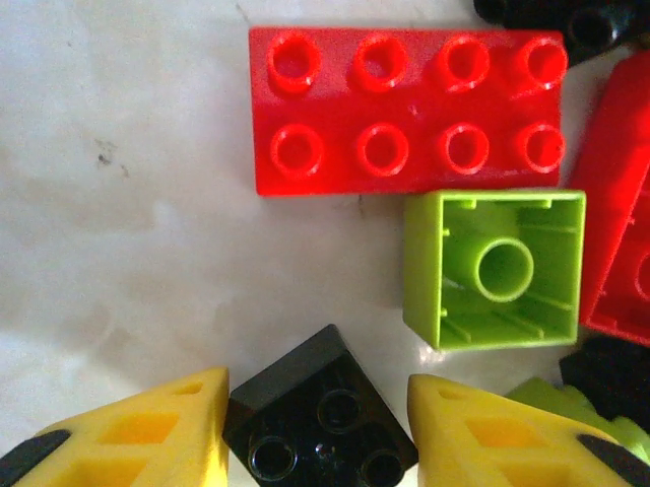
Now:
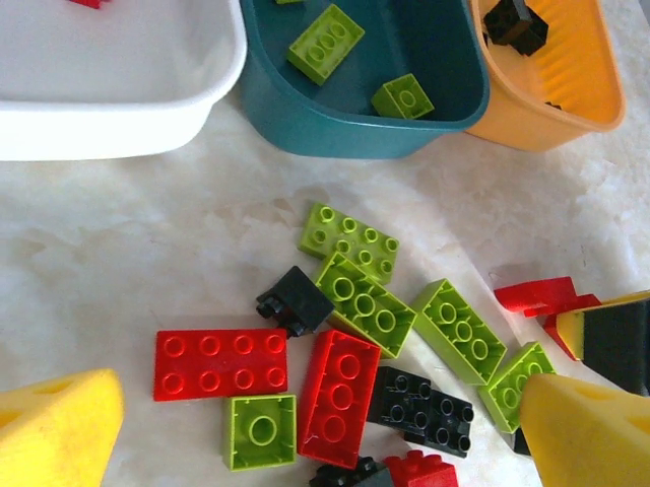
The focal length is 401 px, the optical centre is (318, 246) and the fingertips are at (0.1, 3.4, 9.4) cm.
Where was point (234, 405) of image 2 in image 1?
[441, 210]
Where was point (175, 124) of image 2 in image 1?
out of view
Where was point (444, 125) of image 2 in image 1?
out of view
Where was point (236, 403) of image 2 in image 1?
[445, 206]
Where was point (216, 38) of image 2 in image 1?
out of view
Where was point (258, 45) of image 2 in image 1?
out of view
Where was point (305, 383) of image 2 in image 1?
[580, 175]
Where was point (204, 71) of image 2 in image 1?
out of view
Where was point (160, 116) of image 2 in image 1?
out of view
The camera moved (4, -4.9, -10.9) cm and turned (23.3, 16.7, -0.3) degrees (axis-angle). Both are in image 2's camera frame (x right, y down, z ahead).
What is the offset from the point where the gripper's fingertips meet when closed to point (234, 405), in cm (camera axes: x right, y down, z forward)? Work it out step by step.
Match in image 1: (441, 210)
Lens distortion: small
Corrected for the turn = (441, 210) rotated by (-23.3, -16.7, 0.3) degrees = (321, 377)
Shift in x = 321 − 234 = 87 px
Pixels from centre = 321 − 318 = 3 px
Depth = (focal length × move right − pixels from centre × move ahead) ÷ shift = (401 × 4 − 3 × (-10.9)) ÷ 87 = (1604 − (-32.7)) ÷ 87 = 1636.7 ÷ 87 = 18.8 cm
Right of the camera = (x − centre x) × depth ÷ focal length = (234 − 318) × 18.8 ÷ 401 = -3.9 cm
Down from the camera = (y − centre y) × depth ÷ focal length = (405 − 246) × 18.8 ÷ 401 = 7.5 cm
From the fingertips = (right, down, depth) − fingertips = (-3.9, 7.5, 18.8) − (0.1, 3.4, 9.4) = (-4.0, 4.1, 9.4) cm
Between the fingers? no
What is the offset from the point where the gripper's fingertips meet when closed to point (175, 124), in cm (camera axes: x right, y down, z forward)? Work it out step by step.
Match in image 1: out of view, so can't triangulate
Estimated depth ≈ 19.1 cm
Right of the camera = (x − centre x) × depth ÷ focal length = (175 − 318) × 19.1 ÷ 401 = -6.8 cm
Down from the camera = (y − centre y) × depth ÷ focal length = (124 − 246) × 19.1 ÷ 401 = -5.8 cm
From the fingertips = (right, down, depth) − fingertips = (-6.8, -5.8, 19.1) − (0.1, 3.4, 9.4) = (-6.9, -9.2, 9.7) cm
Between the fingers? no
